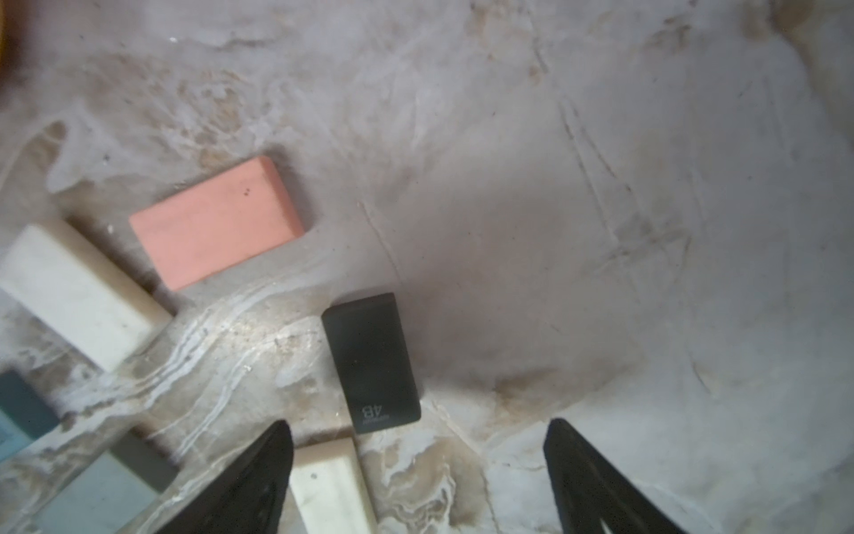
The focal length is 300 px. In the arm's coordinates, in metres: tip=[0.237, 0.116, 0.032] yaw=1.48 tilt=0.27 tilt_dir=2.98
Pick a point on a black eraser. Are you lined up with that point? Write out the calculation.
Black eraser: at (373, 362)
Spot straight below the gripper: (421, 410)
Offset right in the picture ≈ -0.017 m
Offset up in the picture ≈ 0.018 m
Picture right, in the arm's axes = (cos(yaw), sin(yaw)) = (cos(1.48), sin(1.48)) = (0.091, 0.996)
Picture up, in the arm's axes = (-sin(yaw), cos(yaw)) = (-0.996, 0.091)
Move = offset right × picture right + offset up × picture up = -0.017 × (0.091, 0.996) + 0.018 × (-0.996, 0.091) = (-0.019, -0.015) m
New position = tip + move = (0.237, 0.116) + (-0.019, -0.015) = (0.218, 0.101) m
Length of the move = √((-0.019)² + (-0.015)²) = 0.024 m
Lined up (within 0.02 m)? 0.024 ≥ 0.02, so no
